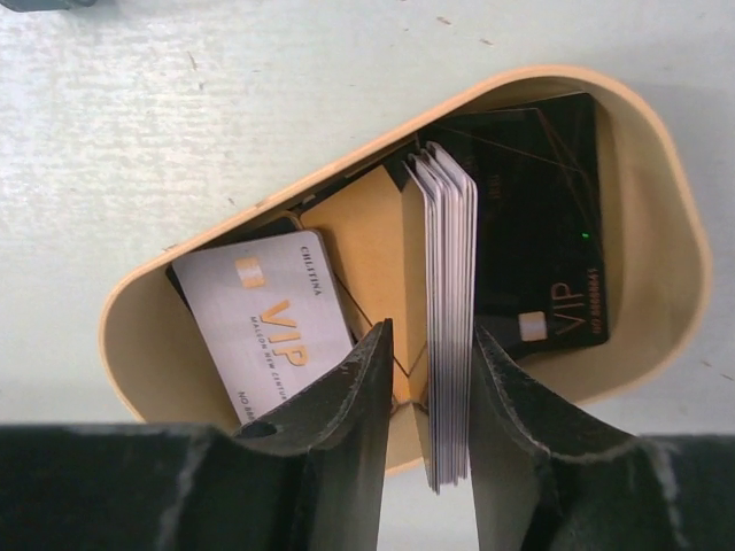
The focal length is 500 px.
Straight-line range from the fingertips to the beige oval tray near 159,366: 104 mm.
